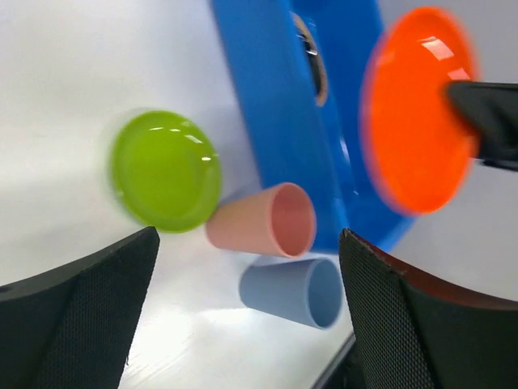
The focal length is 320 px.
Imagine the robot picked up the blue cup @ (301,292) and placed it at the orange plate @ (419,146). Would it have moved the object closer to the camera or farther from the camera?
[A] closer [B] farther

[A] closer

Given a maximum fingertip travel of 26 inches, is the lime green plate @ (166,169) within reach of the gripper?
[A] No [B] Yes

[B] Yes

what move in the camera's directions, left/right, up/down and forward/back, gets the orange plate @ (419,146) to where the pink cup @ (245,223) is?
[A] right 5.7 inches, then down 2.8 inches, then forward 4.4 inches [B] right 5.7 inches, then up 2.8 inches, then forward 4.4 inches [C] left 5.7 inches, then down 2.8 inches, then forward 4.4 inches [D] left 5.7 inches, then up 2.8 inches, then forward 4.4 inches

[C] left 5.7 inches, then down 2.8 inches, then forward 4.4 inches

